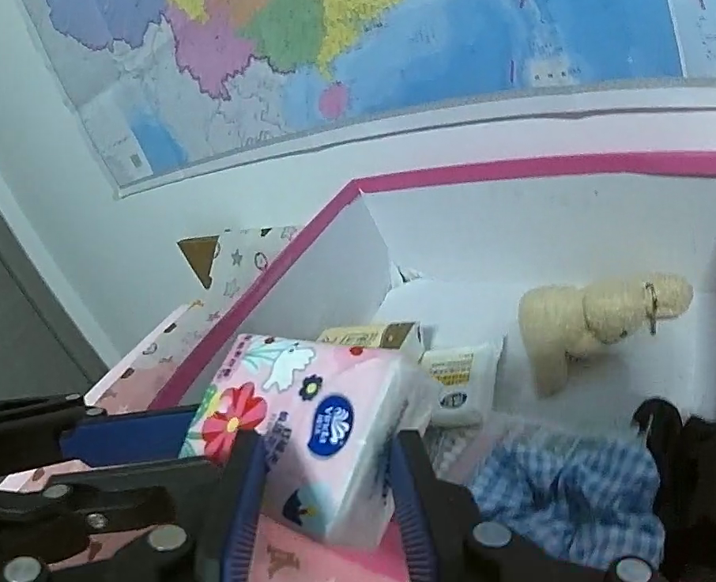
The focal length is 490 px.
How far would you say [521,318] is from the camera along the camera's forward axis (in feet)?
0.954

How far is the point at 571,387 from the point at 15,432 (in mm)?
287

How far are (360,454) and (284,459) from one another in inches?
0.92

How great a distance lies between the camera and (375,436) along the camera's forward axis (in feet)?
0.375

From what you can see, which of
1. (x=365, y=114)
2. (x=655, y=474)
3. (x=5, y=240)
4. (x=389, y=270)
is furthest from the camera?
(x=5, y=240)

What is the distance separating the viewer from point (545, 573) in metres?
0.065

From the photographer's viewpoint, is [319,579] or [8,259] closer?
[319,579]

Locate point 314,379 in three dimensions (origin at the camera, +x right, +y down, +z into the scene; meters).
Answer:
(-0.012, 0.024, 0.130)

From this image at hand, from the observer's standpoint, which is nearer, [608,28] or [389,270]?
[608,28]

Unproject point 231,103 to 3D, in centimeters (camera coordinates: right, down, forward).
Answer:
(-12.5, -19.2, 45.8)

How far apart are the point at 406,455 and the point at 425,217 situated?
0.938 ft

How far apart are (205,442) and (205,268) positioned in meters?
0.546

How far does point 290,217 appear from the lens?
20.66 inches

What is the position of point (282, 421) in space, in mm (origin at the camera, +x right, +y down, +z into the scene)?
(-20, 36, 129)

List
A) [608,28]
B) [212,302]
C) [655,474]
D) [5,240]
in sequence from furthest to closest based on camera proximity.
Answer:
[5,240]
[212,302]
[608,28]
[655,474]

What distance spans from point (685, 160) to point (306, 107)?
310 mm

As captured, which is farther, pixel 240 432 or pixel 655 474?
pixel 655 474

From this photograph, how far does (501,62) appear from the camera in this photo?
0.293m

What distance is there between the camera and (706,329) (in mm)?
252

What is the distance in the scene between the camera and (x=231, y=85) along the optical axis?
442mm

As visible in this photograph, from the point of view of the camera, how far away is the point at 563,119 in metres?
0.296

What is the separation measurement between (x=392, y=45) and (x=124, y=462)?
0.320 metres

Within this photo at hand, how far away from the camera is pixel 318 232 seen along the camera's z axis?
14.00 inches
